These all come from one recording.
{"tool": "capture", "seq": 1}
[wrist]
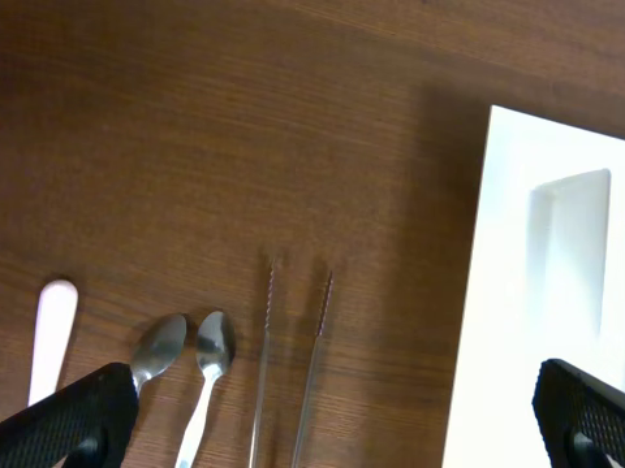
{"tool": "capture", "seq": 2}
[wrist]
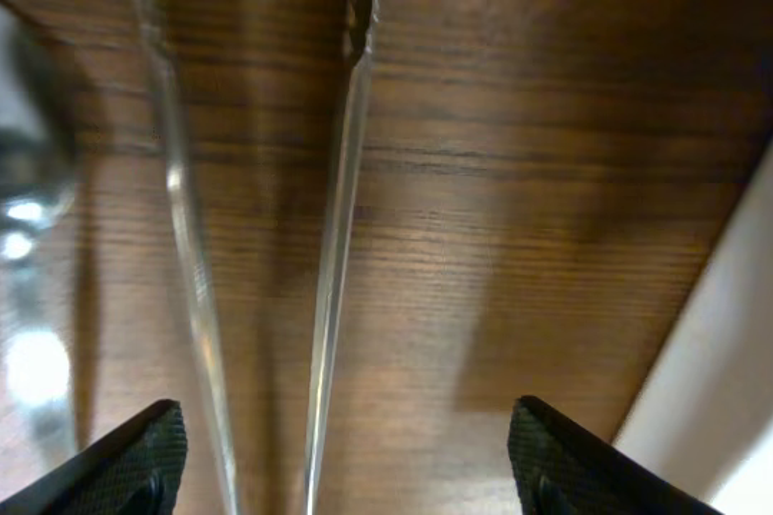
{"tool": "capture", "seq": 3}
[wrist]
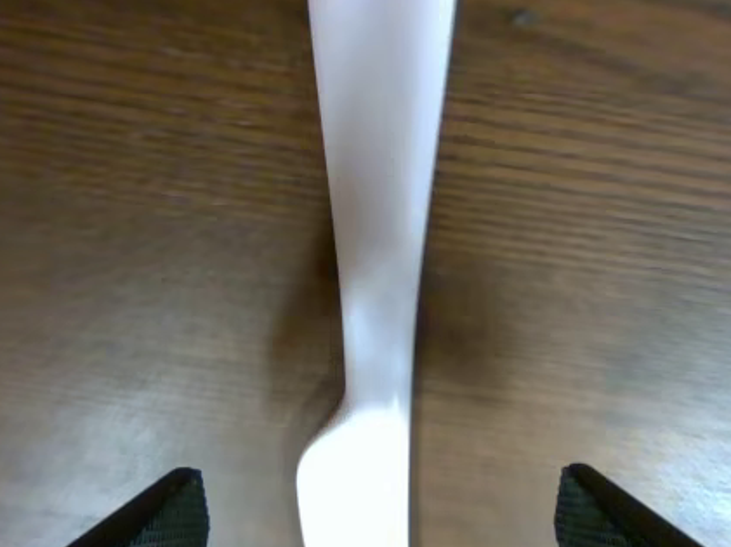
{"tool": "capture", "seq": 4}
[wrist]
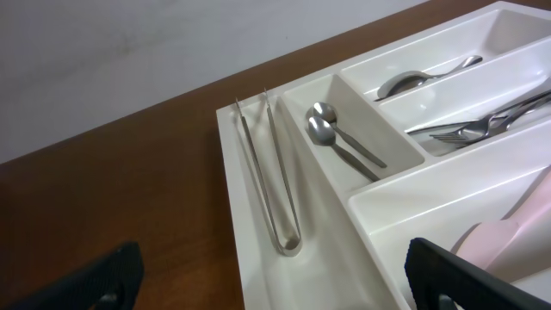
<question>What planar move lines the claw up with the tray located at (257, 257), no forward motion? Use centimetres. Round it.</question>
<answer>left by 1, down by 9</answer>
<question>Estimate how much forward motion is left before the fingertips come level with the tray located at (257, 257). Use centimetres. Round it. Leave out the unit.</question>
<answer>8</answer>
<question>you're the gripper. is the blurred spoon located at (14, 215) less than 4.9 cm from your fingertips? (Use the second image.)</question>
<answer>no</answer>
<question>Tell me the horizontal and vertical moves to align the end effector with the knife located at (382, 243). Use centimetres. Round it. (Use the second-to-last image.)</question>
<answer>right by 0, up by 4</answer>
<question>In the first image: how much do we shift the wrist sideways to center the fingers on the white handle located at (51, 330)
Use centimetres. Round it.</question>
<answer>left by 18</answer>
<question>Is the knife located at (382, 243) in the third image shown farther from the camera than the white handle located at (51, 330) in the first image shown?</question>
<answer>no</answer>
